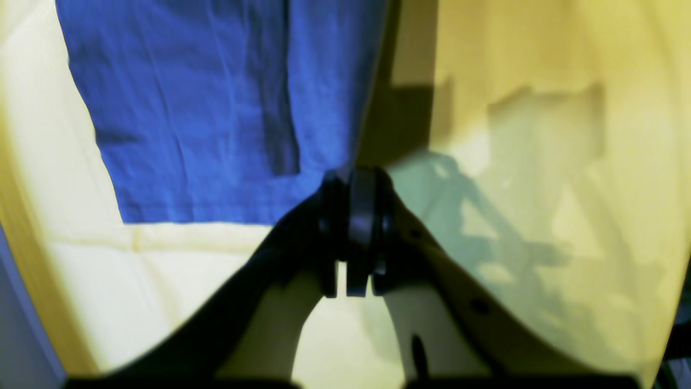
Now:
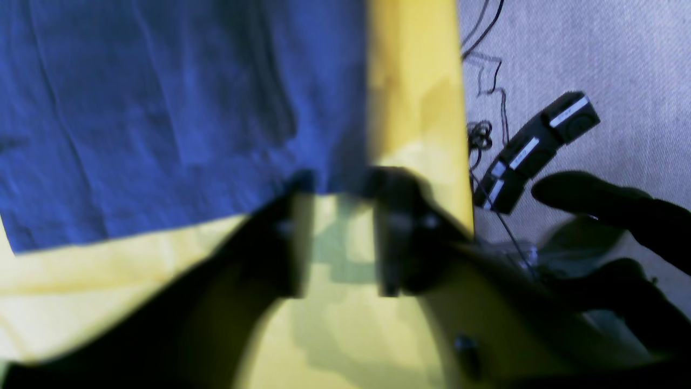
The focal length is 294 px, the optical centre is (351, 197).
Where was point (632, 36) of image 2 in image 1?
out of view
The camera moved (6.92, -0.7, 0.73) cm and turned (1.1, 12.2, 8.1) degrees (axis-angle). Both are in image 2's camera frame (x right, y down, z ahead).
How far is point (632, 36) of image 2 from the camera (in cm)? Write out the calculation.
In image 1: out of view, so can't triangulate
Estimated depth ≈ 70.9 cm
